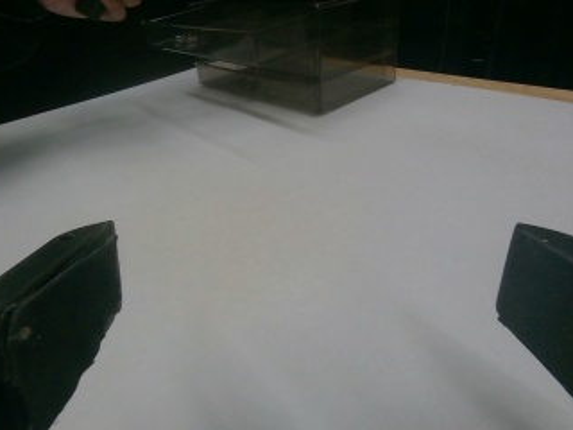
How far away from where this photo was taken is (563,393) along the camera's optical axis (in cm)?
15.0

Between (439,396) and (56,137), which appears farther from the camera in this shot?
(56,137)

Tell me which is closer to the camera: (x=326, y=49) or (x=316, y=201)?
(x=316, y=201)

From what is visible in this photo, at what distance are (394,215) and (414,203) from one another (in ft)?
0.07

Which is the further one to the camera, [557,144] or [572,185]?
[557,144]

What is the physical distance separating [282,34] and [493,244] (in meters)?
0.28

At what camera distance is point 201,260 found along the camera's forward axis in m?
0.23

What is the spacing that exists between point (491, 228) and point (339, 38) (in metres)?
0.24

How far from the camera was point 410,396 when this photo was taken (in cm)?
15.3

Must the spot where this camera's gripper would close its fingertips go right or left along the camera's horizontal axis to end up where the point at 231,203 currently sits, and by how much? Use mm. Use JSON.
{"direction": "left", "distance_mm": 44}

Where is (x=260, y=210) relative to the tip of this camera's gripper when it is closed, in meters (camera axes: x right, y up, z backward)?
(-0.022, 0.010, -0.159)

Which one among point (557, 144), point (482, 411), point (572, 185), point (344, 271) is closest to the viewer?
point (482, 411)

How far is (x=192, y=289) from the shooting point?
0.21 meters

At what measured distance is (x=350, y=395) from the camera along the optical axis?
0.512ft

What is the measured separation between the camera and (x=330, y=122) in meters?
0.39

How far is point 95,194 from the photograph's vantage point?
0.31 meters

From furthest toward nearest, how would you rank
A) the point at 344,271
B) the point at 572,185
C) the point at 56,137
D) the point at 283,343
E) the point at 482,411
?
the point at 56,137
the point at 572,185
the point at 344,271
the point at 283,343
the point at 482,411

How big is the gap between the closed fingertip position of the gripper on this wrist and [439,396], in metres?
0.09

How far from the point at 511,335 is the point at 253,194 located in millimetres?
183

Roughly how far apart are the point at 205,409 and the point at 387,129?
29.4cm

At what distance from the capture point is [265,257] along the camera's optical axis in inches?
9.07

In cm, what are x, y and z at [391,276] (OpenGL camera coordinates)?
(5.5, -3.3, -20.9)

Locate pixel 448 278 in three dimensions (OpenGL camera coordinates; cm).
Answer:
(8.3, -3.3, -20.4)

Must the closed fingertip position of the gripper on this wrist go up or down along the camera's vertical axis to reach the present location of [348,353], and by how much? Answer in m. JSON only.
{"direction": "down", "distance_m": 0.054}

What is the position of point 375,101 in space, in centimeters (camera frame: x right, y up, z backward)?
(9.7, 12.5, -43.1)

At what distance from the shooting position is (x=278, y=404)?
0.507 ft

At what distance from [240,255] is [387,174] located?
0.14 meters
